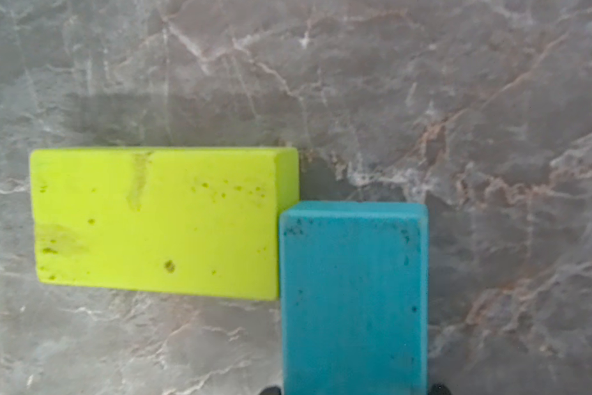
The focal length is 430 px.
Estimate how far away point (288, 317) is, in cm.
8.7
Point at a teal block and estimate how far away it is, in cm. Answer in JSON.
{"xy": [353, 250], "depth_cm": 8.4}
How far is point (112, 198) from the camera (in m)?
0.094
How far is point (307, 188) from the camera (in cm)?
10.1
